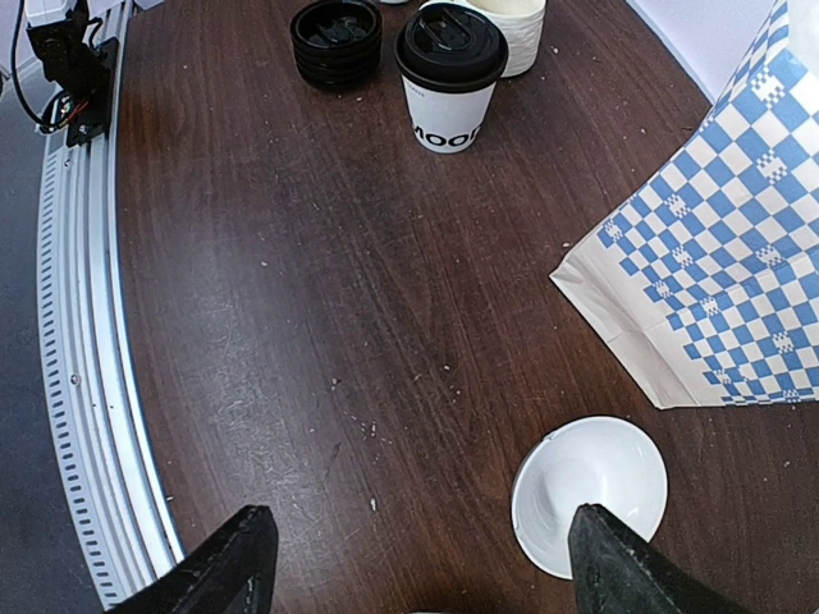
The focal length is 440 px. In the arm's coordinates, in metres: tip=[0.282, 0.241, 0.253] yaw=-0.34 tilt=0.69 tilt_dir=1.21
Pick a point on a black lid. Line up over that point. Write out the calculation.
Black lid: at (451, 47)
Spot straight below the gripper: (418, 459)
Error right in the image: about 0.028 m
Error up in the image: about 0.284 m
Image right, in the arm's axes = (cos(yaw), sin(yaw)) = (cos(-0.34), sin(-0.34)) = (0.943, -0.333)
Image up, in the arm's axes = (-sin(yaw), cos(yaw)) = (0.333, 0.943)
Move = error right * image right + error up * image up = 0.028 * (0.943, -0.333) + 0.284 * (0.333, 0.943) = (0.121, 0.258) m
New position = tip + move = (0.282, 0.241) + (0.121, 0.258) = (0.403, 0.499) m
Distance to move = sqrt(0.121^2 + 0.258^2) = 0.285 m
Lined up to begin with (within 0.02 m)? 0.285 >= 0.02, so no
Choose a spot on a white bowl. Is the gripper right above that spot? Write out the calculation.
White bowl: at (598, 459)
Spot straight below the gripper: (418, 459)
Error right in the image: about 0.138 m
Error up in the image: about -0.007 m
Image right, in the arm's axes = (cos(yaw), sin(yaw)) = (cos(-0.34), sin(-0.34)) = (0.943, -0.333)
Image up, in the arm's axes = (-sin(yaw), cos(yaw)) = (0.333, 0.943)
Move = error right * image right + error up * image up = 0.138 * (0.943, -0.333) + (-0.007) * (0.333, 0.943) = (0.128, -0.053) m
New position = tip + move = (0.282, 0.241) + (0.128, -0.053) = (0.410, 0.188) m
Distance to move = sqrt(0.128^2 + (-0.053)^2) = 0.139 m
Lined up (within 0.02 m)? 0.139 >= 0.02, so no
